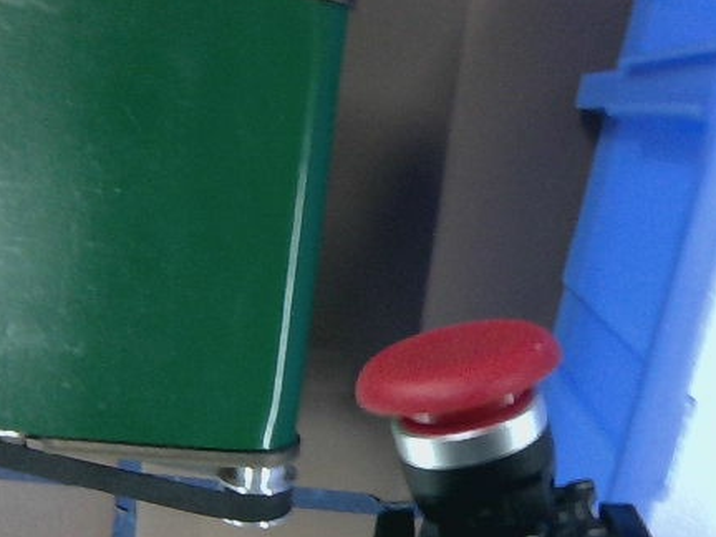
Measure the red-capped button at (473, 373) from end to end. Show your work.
Real span ≈ 3.9 cm
Opposite edges: (356, 395), (560, 358)
Span in pixels = sqrt((560 - 356)^2 + (395 - 358)^2) = 207 px
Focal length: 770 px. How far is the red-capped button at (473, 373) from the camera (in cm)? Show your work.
Depth = focal length * real span / span in pixels = 770 * 3.9 / 207 = 14.5 cm
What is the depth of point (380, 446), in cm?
34.3
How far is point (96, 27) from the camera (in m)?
0.228
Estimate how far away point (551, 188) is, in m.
0.325
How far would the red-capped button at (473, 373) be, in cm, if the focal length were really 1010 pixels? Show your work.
Depth = focal length * real span / span in pixels = 1010 * 3.9 / 207 = 19.0 cm
